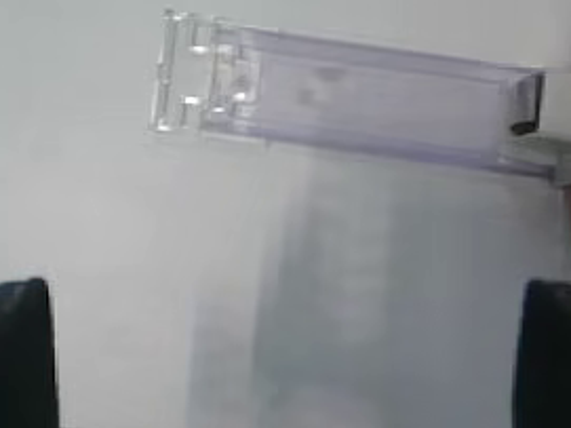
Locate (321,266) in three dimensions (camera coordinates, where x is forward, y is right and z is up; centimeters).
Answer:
(32.0, 1.1, -1.6)

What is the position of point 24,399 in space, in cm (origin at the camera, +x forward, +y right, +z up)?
(10.8, -2.7, -1.9)

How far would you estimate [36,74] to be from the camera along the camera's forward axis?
317 mm

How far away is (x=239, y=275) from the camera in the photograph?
319 mm

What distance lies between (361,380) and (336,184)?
0.059 metres

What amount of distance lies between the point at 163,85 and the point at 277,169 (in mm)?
44

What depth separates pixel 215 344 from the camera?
1.046 feet

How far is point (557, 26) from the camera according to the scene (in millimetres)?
323

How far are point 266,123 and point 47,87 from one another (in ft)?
0.226

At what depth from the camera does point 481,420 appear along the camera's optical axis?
0.322m

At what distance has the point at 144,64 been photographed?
0.318 meters

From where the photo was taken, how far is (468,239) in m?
0.321

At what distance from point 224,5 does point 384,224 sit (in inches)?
3.33

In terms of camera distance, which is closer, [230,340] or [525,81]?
[525,81]

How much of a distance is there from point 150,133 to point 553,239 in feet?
0.421

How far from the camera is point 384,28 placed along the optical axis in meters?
0.320

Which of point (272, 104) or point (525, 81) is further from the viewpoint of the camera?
point (272, 104)

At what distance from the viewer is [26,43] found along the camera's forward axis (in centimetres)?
31.7

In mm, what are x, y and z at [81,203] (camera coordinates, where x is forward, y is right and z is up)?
(318, -63, 3)

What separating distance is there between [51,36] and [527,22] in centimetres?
15.0

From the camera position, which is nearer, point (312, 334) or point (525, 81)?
point (525, 81)
